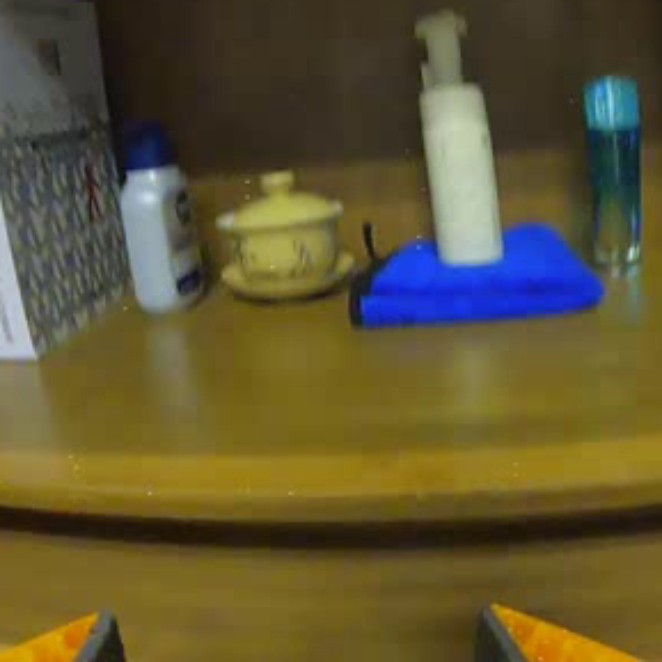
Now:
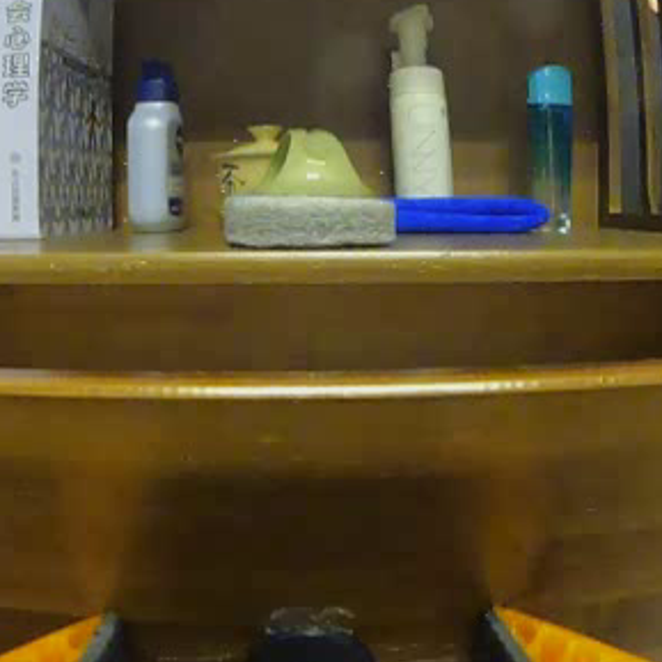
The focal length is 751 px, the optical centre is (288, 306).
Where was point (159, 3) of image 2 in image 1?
[156, 17]
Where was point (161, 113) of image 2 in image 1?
[156, 183]
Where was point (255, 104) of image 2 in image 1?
[271, 137]
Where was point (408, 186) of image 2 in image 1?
[447, 237]
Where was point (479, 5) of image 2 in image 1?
out of view
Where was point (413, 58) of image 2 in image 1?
[446, 74]
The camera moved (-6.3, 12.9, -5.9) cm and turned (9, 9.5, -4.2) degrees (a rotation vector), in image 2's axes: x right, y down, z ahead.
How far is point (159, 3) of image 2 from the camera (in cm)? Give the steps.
In image 1: (156, 17)
Lens distortion: too large to triangulate
Estimated depth ≈ 60.6 cm
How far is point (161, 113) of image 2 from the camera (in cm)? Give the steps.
In image 1: (156, 183)
Lens distortion: too large to triangulate
Estimated depth ≈ 49.6 cm
